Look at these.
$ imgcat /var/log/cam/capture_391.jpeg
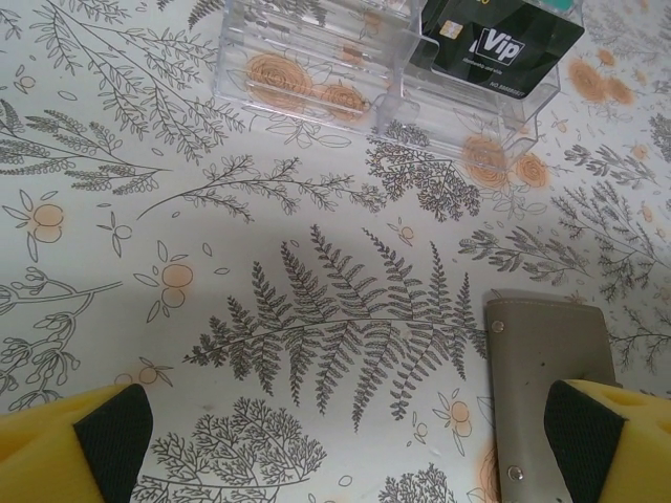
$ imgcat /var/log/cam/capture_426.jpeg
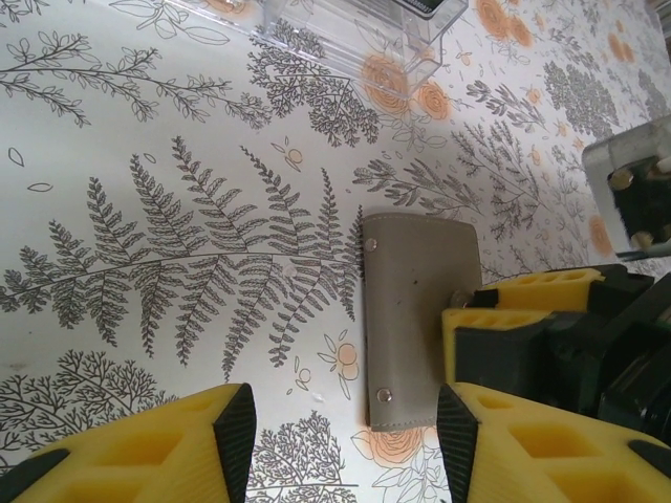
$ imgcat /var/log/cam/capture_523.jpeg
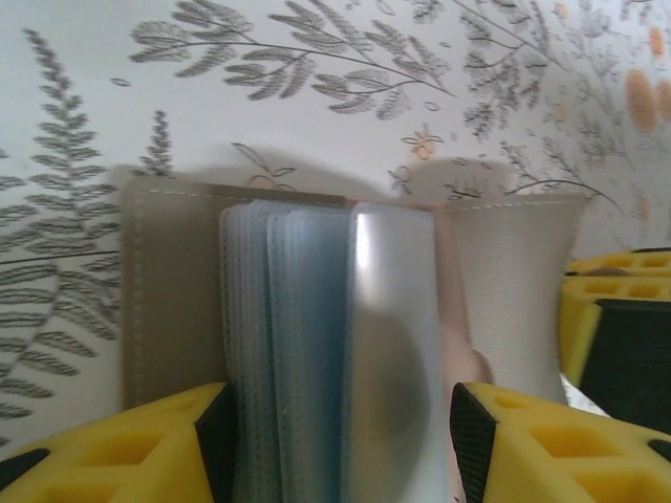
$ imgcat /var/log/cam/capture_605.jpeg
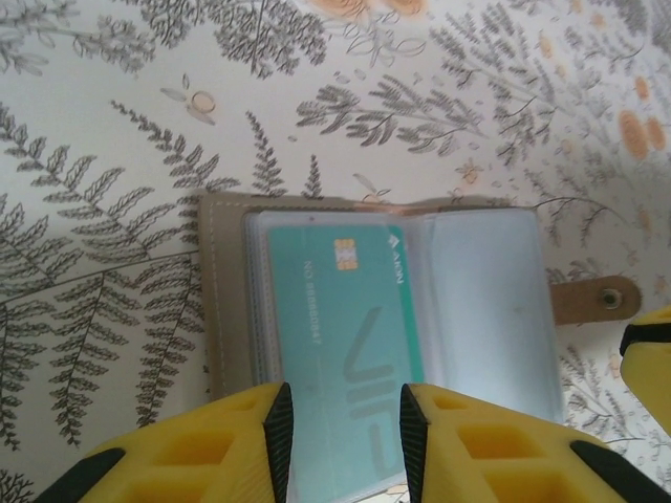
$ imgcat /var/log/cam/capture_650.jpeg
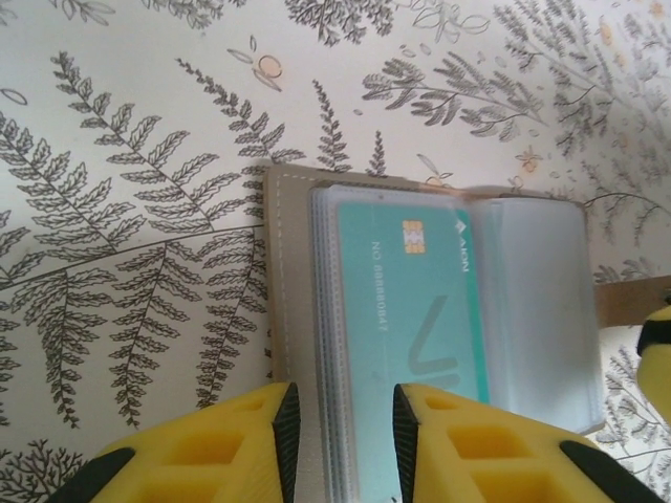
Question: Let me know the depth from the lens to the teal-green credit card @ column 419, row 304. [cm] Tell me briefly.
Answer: Estimated at 13.0 centimetres.

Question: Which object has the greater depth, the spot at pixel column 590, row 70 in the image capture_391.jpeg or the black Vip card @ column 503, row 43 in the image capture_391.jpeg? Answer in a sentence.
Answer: The more distant is the spot at pixel column 590, row 70 in the image capture_391.jpeg.

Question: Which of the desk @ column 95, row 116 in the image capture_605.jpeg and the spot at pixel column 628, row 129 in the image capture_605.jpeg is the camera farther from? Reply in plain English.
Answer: Probably the spot at pixel column 628, row 129 in the image capture_605.jpeg.

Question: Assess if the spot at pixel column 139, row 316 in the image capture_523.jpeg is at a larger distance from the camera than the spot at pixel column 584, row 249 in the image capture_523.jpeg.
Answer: Nope.

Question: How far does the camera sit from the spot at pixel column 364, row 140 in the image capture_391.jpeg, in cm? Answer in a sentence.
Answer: The spot at pixel column 364, row 140 in the image capture_391.jpeg sits about 24.7 centimetres away.

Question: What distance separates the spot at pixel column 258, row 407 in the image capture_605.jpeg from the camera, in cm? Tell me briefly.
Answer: Estimated at 7.7 centimetres.

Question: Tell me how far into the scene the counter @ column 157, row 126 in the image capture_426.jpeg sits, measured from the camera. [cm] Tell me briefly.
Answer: Approximately 16.7 centimetres.

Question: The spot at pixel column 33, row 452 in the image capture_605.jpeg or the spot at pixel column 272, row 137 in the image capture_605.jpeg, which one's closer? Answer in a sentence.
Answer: The spot at pixel column 33, row 452 in the image capture_605.jpeg is closer to the camera.

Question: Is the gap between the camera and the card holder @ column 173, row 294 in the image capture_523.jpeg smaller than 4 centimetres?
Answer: Nope.

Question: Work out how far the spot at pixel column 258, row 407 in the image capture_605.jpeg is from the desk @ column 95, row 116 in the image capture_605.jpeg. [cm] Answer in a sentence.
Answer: The distance is about 10.1 centimetres.

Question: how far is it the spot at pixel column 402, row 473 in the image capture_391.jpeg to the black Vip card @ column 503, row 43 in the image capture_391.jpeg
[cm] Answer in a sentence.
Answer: It comes to 24.1 centimetres.

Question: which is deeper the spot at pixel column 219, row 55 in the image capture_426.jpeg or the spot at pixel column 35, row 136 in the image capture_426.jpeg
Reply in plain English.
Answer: The spot at pixel column 219, row 55 in the image capture_426.jpeg, by depth.

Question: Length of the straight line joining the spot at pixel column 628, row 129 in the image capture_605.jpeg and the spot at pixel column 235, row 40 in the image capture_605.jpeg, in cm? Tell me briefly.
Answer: ~29.7 centimetres

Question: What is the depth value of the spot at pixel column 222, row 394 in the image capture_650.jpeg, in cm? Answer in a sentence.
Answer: The depth is 10.9 centimetres.

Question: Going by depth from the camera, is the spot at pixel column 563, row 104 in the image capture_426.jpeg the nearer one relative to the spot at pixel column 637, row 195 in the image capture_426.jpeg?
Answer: Nope.

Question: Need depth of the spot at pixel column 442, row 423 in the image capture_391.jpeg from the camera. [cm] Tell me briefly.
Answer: Maybe 20.5 centimetres.

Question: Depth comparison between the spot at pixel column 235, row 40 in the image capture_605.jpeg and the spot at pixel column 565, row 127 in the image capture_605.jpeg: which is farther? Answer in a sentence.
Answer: The spot at pixel column 565, row 127 in the image capture_605.jpeg is the farther one.

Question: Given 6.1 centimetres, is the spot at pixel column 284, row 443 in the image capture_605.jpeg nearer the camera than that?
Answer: Nope.

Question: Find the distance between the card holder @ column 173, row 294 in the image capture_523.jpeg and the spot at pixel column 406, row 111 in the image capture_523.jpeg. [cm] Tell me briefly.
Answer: 9.7 centimetres or so.

